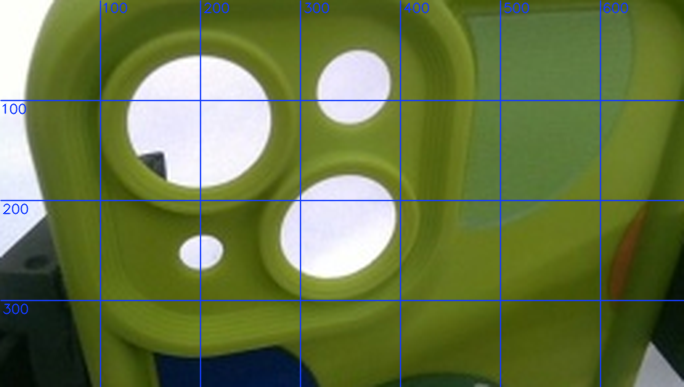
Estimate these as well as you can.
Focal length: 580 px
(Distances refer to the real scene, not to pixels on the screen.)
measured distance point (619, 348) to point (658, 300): 0.9 cm
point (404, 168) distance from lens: 6.2 cm
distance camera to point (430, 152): 6.1 cm
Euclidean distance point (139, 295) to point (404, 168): 3.2 cm
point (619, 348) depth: 8.3 cm
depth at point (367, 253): 24.2 cm
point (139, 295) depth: 6.2 cm
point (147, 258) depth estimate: 6.1 cm
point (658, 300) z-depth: 8.0 cm
